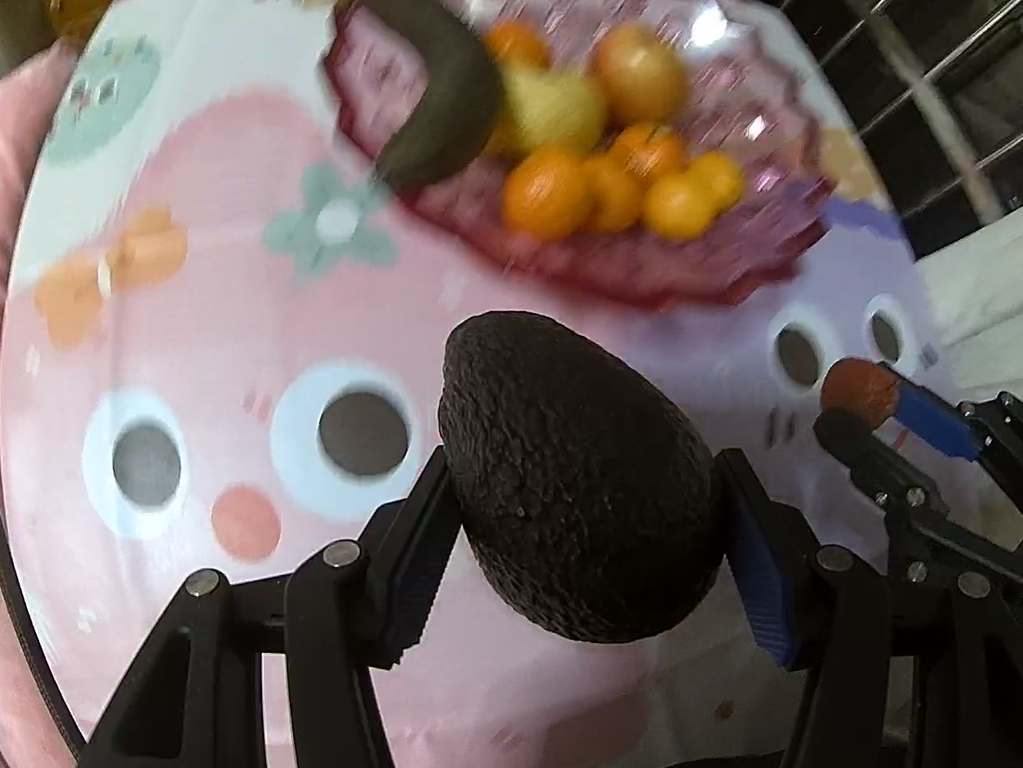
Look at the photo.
The avocado at pixel 586,490 has a width of 0.050 m.
